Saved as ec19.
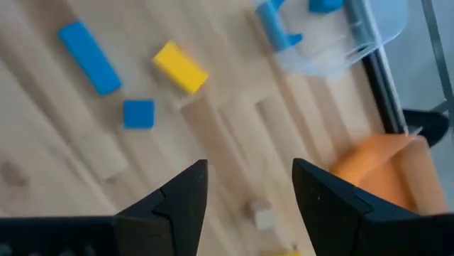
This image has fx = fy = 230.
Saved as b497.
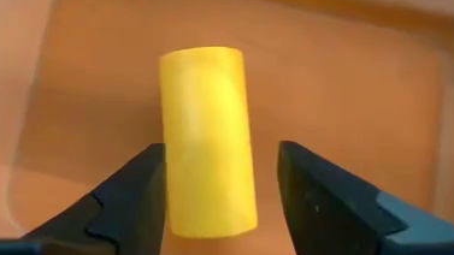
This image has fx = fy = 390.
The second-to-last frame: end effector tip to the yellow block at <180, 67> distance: 20 cm
